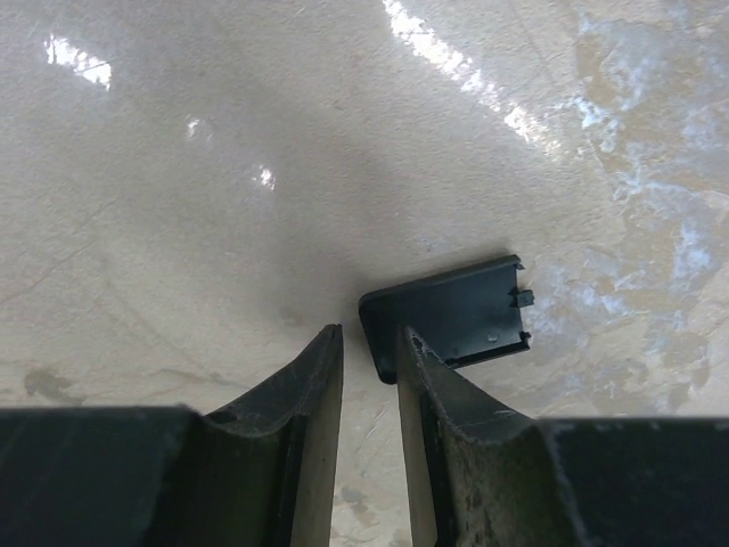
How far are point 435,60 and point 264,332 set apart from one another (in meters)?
0.104

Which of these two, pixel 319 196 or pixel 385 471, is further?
pixel 385 471

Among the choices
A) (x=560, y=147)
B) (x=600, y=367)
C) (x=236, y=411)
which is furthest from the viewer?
(x=600, y=367)

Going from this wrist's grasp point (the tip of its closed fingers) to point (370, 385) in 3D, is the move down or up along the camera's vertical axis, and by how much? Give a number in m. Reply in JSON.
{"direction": "down", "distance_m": 0.023}

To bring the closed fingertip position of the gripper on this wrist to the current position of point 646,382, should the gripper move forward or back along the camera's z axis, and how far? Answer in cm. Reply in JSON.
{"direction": "forward", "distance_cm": 3.7}

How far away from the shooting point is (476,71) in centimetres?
12.6

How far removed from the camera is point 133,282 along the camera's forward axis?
0.482ft

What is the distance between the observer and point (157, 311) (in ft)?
0.501

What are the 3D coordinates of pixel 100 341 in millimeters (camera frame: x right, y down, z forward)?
(-96, 21, 156)

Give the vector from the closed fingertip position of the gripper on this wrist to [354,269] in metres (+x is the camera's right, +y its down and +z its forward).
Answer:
(-0.005, -0.022, 0.002)

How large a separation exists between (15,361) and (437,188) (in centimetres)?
15.9

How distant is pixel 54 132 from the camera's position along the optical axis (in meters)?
0.124

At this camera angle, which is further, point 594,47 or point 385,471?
point 385,471

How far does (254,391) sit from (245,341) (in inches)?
2.93

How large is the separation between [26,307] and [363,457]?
138 mm

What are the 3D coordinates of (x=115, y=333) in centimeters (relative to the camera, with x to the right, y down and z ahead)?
(-9.0, 1.8, 15.5)

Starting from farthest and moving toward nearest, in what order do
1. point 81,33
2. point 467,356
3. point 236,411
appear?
point 467,356
point 81,33
point 236,411

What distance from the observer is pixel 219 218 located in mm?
139

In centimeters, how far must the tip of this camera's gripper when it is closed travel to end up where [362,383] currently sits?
3.3

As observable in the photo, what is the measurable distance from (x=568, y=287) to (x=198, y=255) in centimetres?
12.9

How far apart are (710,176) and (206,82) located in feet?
0.523

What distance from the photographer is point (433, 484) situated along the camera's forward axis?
0.068 metres

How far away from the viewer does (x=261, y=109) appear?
0.413ft

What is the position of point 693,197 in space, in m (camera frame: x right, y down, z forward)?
(0.107, -0.028, 0.149)

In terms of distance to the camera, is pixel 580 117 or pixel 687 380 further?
pixel 687 380

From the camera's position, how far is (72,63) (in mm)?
117

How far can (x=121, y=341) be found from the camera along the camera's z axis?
157mm
